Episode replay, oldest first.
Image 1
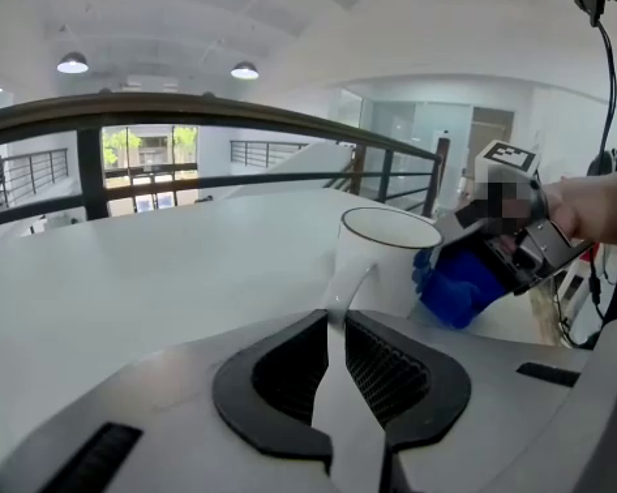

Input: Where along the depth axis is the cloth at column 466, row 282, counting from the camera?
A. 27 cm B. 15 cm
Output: B.
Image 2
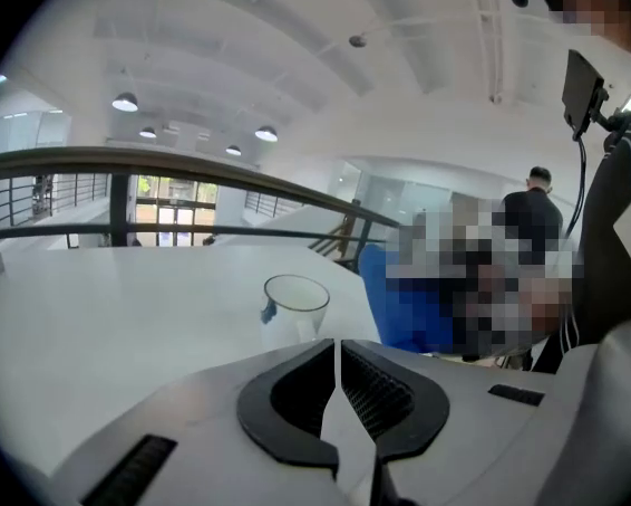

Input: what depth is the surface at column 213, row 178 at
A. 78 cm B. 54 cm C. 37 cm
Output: B.
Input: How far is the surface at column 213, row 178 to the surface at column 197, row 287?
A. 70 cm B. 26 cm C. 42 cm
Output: C.
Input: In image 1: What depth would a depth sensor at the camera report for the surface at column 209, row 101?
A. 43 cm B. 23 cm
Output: A.
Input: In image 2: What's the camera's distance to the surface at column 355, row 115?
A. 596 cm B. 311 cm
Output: B.
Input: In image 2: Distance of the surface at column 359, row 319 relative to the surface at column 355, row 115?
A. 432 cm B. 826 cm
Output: A.
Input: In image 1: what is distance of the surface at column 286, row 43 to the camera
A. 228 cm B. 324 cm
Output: B.
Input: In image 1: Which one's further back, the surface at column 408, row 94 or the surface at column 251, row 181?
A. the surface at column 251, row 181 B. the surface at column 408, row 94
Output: B.
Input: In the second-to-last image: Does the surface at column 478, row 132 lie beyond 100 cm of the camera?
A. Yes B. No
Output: A.
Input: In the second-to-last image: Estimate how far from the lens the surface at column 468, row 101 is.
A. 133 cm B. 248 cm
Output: B.
